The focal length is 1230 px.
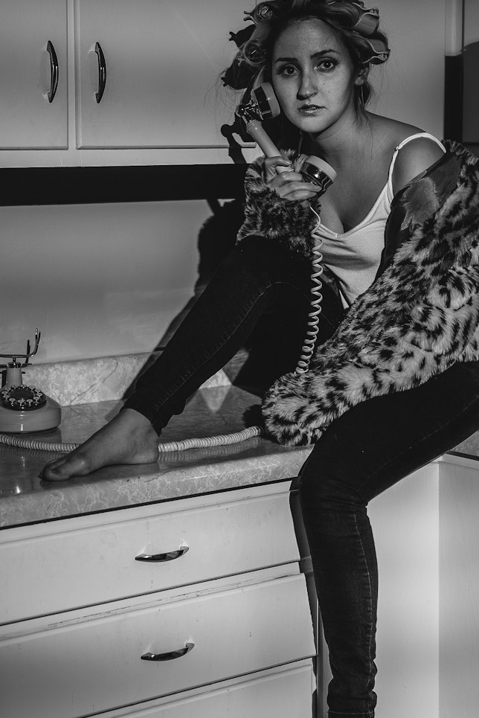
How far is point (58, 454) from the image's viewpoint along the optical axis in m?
2.11

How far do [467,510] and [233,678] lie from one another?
1.70ft

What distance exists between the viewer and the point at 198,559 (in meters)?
1.99

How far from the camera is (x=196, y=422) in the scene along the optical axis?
91.4 inches

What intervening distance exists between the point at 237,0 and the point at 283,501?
933 millimetres

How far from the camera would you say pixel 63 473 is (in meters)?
1.91

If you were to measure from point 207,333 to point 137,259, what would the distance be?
1.63 ft

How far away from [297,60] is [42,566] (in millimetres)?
1020

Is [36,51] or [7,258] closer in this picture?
[36,51]

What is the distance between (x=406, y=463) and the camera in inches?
81.3

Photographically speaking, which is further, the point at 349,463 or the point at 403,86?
the point at 403,86

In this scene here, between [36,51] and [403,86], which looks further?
[403,86]

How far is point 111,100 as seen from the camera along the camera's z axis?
215 centimetres

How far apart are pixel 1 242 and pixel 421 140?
849 mm

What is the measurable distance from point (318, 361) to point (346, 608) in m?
0.44

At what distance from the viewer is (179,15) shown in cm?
221

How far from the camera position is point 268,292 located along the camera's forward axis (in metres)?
2.25

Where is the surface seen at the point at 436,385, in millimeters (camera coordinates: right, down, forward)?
(340, 45, 2128)

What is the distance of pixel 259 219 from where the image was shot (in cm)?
232

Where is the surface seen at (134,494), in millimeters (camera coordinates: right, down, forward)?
(-161, 209, 1917)

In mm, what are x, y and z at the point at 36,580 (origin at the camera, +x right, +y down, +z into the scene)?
(-299, 325, 1829)
